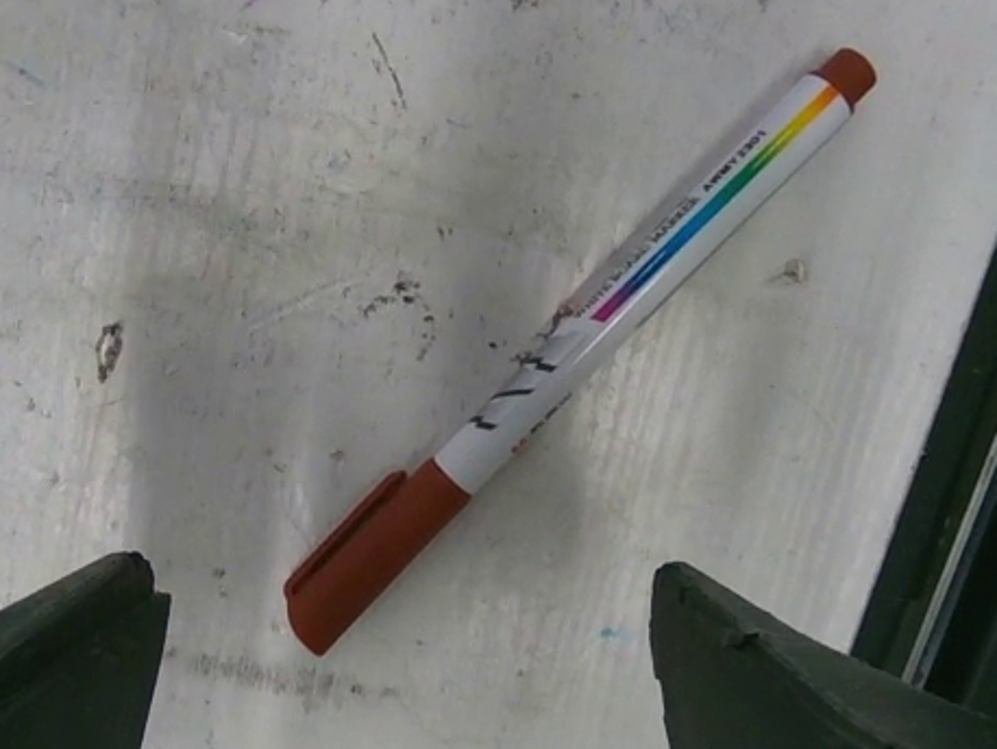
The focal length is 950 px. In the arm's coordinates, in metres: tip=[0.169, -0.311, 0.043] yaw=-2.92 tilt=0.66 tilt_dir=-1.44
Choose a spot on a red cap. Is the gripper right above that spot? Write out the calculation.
Red cap: pixel (408, 508)
Where the gripper would land: (396, 531)
Gap right in the image ≈ 0.002 m
Gap up in the image ≈ 0.005 m
Image right, in the arm's axes = (cos(yaw), sin(yaw)) = (cos(-2.92), sin(-2.92)) = (-0.976, -0.220)
Image up, in the arm's axes = (-sin(yaw), cos(yaw)) = (0.220, -0.976)
Move = gap right · image right + gap up · image up = 0.002 · (-0.976, -0.220) + 0.005 · (0.220, -0.976) = (-0.001, -0.005) m
Target = tip + move = (0.169, -0.311) + (-0.001, -0.005) = (0.168, -0.316) m
Length of the move = √((-0.001)² + (-0.005)²) = 0.005 m
Lined up (within 0.02 m)? 0.005 < 0.02, so yes
